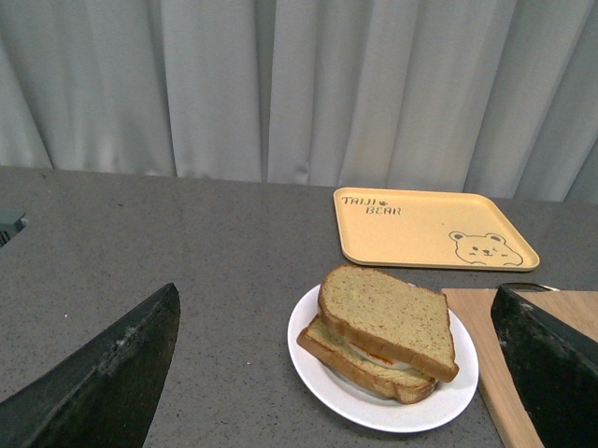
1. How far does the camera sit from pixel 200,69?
About 63.6 cm from the camera.
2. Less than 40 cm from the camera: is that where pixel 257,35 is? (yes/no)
no
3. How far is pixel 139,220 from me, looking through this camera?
Roughly 62.1 cm.
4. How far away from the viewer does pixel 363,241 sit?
I'd say 60.3 cm.
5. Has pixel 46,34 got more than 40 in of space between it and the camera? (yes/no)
no
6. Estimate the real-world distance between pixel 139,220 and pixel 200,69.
Around 27.8 cm, point to point.
